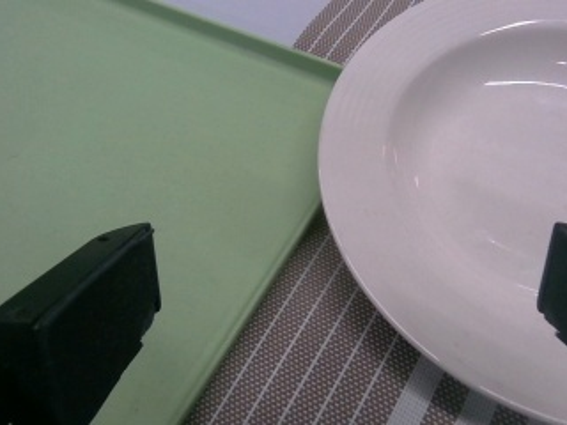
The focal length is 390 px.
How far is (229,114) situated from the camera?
234mm

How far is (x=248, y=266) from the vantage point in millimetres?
193

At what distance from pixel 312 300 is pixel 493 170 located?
0.352ft

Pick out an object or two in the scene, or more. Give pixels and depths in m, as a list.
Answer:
- plate (505,177): 0.177 m
- tray (69,160): 0.244 m

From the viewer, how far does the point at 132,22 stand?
28.7 centimetres

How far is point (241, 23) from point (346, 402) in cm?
24.1

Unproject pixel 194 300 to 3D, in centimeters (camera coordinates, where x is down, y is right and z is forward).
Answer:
(4.3, -4.3, 19.1)

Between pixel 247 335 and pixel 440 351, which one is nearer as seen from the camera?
pixel 440 351

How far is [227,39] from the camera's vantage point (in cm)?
25.7

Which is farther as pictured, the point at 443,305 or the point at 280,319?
the point at 280,319

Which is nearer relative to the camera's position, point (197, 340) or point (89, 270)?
point (89, 270)

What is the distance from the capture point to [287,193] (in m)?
0.205

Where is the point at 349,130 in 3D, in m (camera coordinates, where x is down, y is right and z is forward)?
(-0.038, 0.031, 0.176)

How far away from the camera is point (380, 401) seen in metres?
0.156

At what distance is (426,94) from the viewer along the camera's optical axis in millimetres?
190

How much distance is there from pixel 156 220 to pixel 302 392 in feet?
0.383

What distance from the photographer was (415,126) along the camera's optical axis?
18.8 cm

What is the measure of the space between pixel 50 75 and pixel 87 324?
27.8cm
